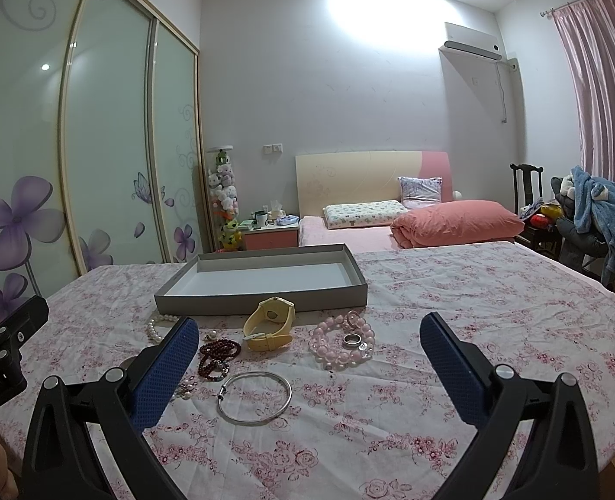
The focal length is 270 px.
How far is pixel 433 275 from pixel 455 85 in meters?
2.643

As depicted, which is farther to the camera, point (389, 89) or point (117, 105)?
point (389, 89)

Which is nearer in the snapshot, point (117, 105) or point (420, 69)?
point (117, 105)

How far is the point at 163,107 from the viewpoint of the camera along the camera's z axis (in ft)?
4.948

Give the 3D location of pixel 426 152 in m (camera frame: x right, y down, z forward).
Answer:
(1.105, -0.896, 2.179)

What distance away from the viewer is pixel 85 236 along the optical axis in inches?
35.02

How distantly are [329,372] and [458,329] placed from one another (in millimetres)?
169

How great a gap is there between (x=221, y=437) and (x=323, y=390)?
0.338 ft

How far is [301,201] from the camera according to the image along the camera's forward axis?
230.2 centimetres

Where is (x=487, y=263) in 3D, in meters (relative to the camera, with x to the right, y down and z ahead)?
(0.364, 0.030, 0.451)

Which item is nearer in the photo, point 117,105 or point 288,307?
point 288,307

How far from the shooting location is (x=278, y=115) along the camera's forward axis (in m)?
2.155

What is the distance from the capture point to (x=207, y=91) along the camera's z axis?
206.8 cm

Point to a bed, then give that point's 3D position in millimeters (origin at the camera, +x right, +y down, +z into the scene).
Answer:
(357, 238), at (320, -74, 1688)

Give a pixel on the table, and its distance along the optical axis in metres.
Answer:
[483, 313], 0.300 metres

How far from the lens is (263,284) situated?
0.467m

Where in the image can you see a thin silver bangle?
[254,396]

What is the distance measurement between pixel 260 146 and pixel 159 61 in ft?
3.892

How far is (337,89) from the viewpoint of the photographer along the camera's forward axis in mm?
2081

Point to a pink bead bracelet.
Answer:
(342, 343)

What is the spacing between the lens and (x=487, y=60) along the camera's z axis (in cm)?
189.3

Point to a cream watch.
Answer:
(269,327)

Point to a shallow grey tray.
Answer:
[261, 295]
